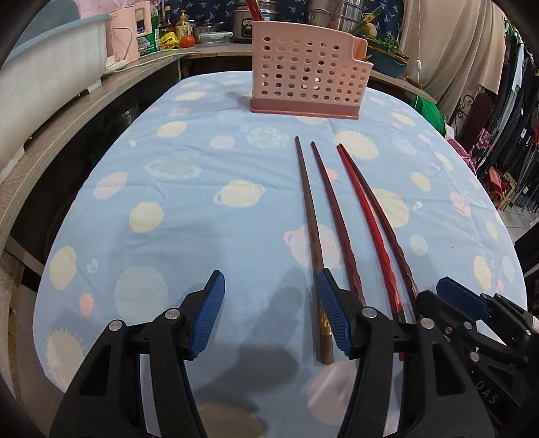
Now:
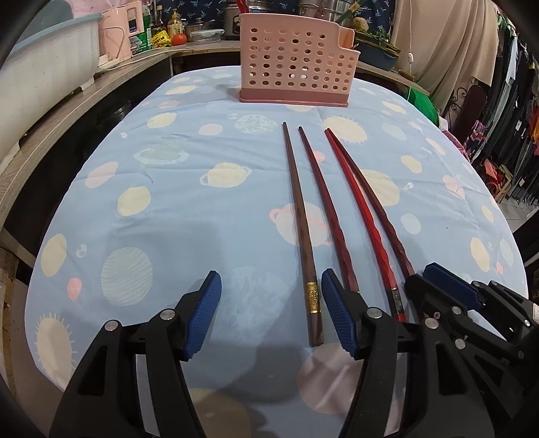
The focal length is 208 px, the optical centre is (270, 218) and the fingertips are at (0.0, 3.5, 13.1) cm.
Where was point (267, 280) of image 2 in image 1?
[282, 304]
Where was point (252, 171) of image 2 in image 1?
[266, 190]
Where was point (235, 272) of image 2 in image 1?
[252, 295]
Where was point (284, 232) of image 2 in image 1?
[298, 255]
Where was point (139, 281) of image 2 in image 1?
[155, 301]
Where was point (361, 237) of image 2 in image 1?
[371, 260]
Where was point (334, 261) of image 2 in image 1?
[345, 285]
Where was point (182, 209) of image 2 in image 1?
[196, 229]
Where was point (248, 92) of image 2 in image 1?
[260, 102]
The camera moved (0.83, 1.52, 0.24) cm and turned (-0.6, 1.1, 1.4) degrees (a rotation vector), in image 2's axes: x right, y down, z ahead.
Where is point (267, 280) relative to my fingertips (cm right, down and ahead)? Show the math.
Same point in image 1: (282, 304)
Lens distortion: too large to triangulate
Estimated depth ≈ 12.6 cm
Right of the camera = (x - centre x) · depth / focal length = (267 - 270) · 12.6 / 208 = -0.2 cm
Down from the camera = (y - centre y) · depth / focal length = (280 - 218) · 12.6 / 208 = 3.8 cm
Offset = (right, down, depth) - fingertips = (-0.2, 3.8, 12.6) - (0.0, 3.5, 13.1) = (-0.2, 0.3, -0.5) cm
Between the fingers? yes
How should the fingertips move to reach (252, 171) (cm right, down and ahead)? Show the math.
Same point in image 1: (266, 190)
Lens distortion: small
With the camera's turn undone = (266, 190) rotated by (0.6, -1.1, -1.4) degrees = (261, 188)
Parallax in y = 188 - 171 = 17 px
Pixels from centre = 188 - 218 = -30 px
Depth = (focal length · move down - pixels from centre · move ahead) / parallax = (208 · 1.52 - (-30) · 0.24) / 17 = (316.16 - (-7.2)) / 17 = 323.36 / 17 = 19.0 cm
Right of the camera = (x - centre x) · depth / focal length = (252 - 270) · 19.0 / 208 = -1.6 cm
Down from the camera = (y - centre y) · depth / focal length = (171 - 218) · 19.0 / 208 = -4.3 cm
Offset = (right, down, depth) - fingertips = (-1.6, -4.3, 19.0) - (0.0, 3.5, 13.1) = (-1.6, -7.8, 5.9) cm
Between the fingers? no
